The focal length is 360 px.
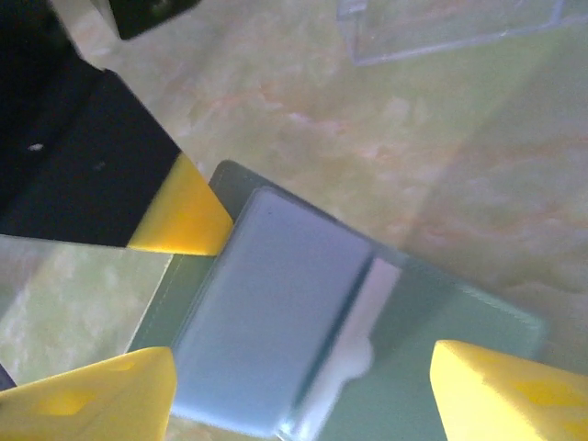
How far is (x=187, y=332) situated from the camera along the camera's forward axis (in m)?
0.134

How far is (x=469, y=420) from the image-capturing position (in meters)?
0.075

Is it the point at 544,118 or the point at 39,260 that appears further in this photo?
the point at 39,260

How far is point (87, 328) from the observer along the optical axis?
0.822 ft

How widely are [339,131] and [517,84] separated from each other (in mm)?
90

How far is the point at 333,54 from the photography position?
219mm

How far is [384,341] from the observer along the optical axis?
0.156 m

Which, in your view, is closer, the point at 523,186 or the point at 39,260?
the point at 523,186

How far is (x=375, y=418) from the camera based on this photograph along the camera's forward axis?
0.491ft

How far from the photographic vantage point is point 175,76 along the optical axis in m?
0.278

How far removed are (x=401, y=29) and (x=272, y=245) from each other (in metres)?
0.153

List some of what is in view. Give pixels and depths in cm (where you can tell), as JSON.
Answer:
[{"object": "clear plastic rectangle", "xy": [450, 32]}, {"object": "pocket panel", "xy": [304, 357], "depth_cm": 15.0}]

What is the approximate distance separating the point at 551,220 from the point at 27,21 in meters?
0.196

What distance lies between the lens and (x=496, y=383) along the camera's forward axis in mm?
68

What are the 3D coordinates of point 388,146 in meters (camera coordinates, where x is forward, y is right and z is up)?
(0.190, 0.049, 0.040)

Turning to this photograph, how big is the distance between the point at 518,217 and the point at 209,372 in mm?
146

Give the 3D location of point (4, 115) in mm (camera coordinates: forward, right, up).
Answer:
(100, -83, 30)
